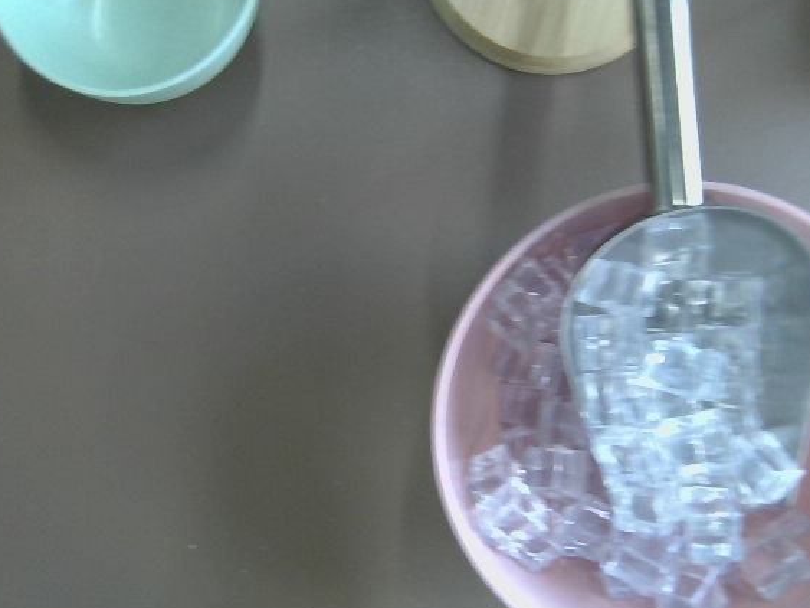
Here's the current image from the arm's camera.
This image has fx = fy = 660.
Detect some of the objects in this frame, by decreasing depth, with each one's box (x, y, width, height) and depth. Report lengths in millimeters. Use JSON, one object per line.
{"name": "clear plastic ice cube", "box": [499, 383, 43, 43], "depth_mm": 342}
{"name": "clear plastic ice cube", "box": [466, 442, 53, 57], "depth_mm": 316}
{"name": "clear plastic ice cube", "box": [522, 445, 72, 54], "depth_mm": 313}
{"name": "clear plastic ice cube", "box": [560, 497, 53, 65], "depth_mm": 309}
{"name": "clear plastic ice cube", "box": [475, 478, 85, 93], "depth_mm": 301}
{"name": "clear plastic ice cube", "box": [601, 533, 78, 63], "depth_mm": 289}
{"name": "clear plastic ice cube", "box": [606, 477, 76, 60], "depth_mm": 280}
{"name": "clear plastic ice cube", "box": [593, 426, 80, 64], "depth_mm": 279}
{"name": "clear plastic ice cube", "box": [575, 258, 87, 59], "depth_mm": 278}
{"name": "clear plastic ice cube", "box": [679, 486, 66, 80], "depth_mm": 277}
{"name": "clear plastic ice cube", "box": [634, 339, 94, 62], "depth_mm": 276}
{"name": "clear plastic ice cube", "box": [642, 213, 70, 67], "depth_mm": 275}
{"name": "clear plastic ice cube", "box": [734, 431, 70, 75], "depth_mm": 273}

